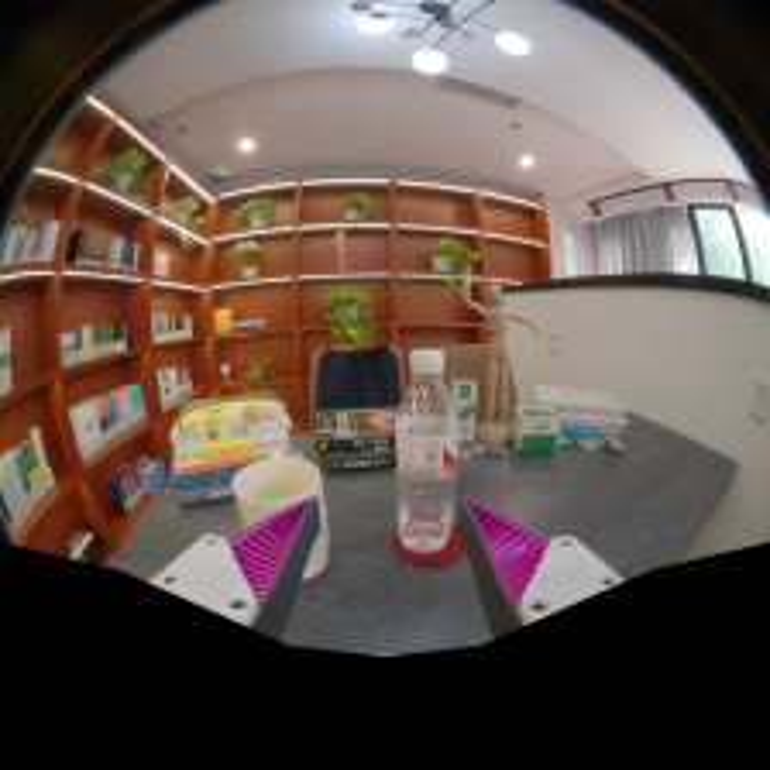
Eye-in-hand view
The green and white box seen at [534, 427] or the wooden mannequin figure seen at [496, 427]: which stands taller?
The wooden mannequin figure.

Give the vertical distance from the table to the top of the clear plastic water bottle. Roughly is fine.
214 mm.

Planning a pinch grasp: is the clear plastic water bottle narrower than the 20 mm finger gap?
No.

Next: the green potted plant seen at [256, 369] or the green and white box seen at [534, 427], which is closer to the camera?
The green and white box.

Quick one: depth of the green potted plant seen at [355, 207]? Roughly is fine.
2148 mm.

